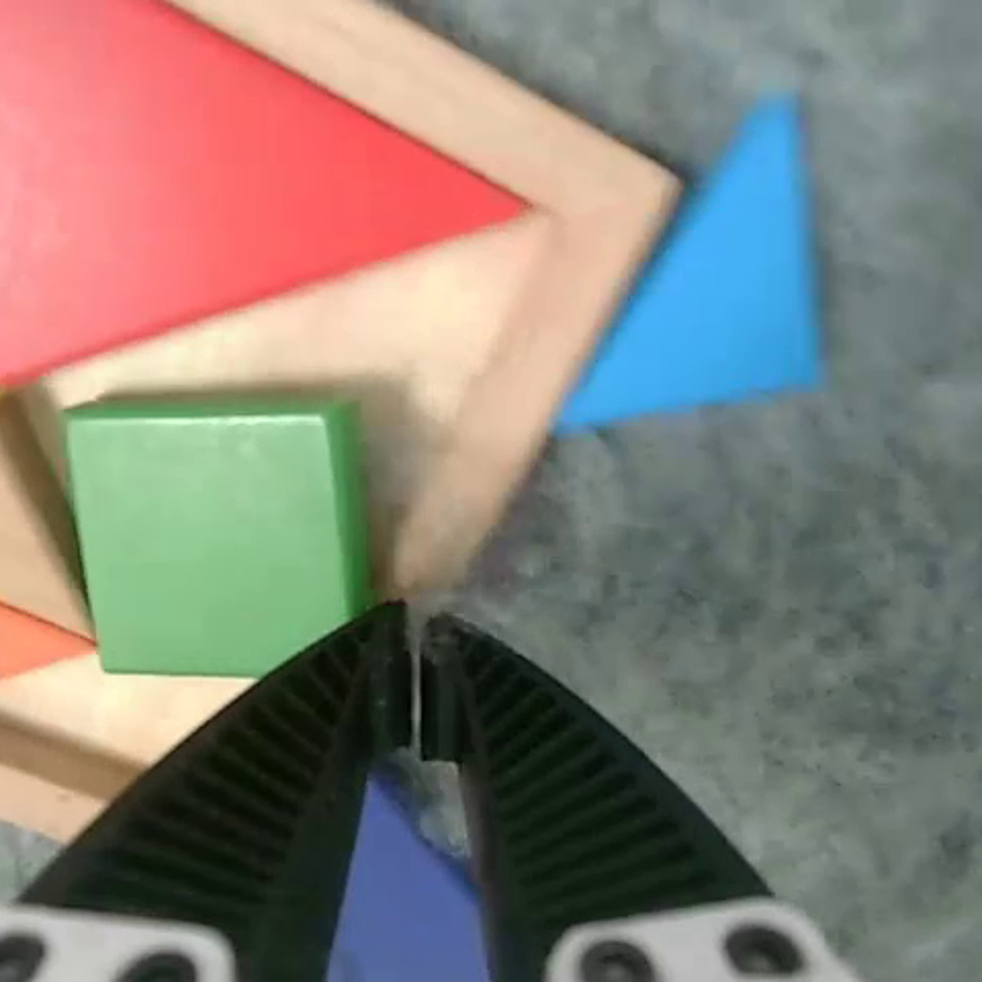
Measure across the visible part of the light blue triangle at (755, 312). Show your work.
Physical size ≈ 2.4 cm
Edges: (657, 254), (822, 353)
Size in pixels = √((822 - 657)² + (353 - 254)²) = 192 px
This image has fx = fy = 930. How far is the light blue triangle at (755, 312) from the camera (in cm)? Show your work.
Depth = focal length · physical size / size in pixels = 930 · 2.4 / 192 = 11.6 cm
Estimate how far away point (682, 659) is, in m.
0.14
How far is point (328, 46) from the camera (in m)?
0.10
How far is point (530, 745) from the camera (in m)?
0.10
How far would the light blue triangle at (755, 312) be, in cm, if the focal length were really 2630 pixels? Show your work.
Depth = focal length · physical size / size in pixels = 2630 · 2.4 / 192 = 32.9 cm
